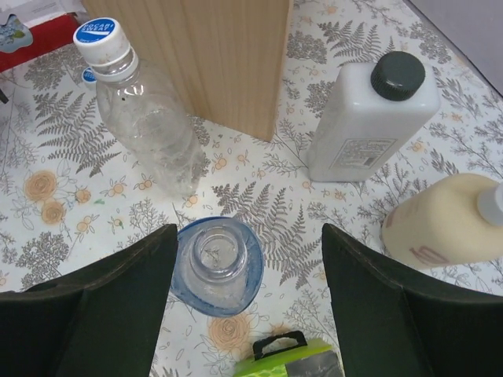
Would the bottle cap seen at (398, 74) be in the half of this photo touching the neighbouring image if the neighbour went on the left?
No.
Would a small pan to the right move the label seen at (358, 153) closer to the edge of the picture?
No.
